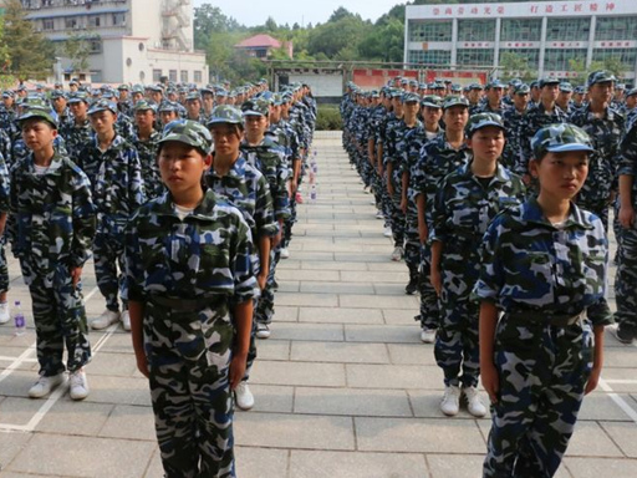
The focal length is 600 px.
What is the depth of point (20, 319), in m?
5.695
